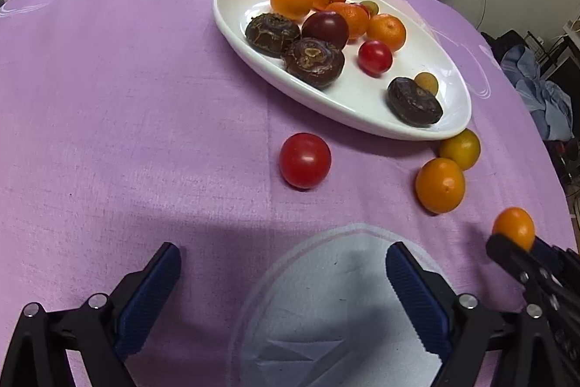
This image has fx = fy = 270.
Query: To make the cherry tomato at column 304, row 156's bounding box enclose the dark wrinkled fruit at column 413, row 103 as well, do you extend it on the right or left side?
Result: right
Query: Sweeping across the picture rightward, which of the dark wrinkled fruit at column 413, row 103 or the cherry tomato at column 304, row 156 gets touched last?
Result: the dark wrinkled fruit
